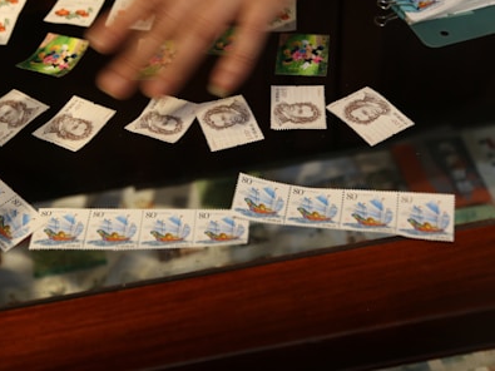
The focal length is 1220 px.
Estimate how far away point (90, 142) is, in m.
0.831
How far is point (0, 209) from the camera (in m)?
0.790
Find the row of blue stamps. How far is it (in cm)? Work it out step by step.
Pixel: (347, 208)
Edges: (234, 198), (453, 218)
Size in the image = √((453 − 234)² + (218 − 198)²) = 220 px
True size ≈ 13.8 cm
Depth = focal length × true size ÷ size in the image = 1220 × 13.8 ÷ 220 = 76.5 cm
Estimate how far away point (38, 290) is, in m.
0.745
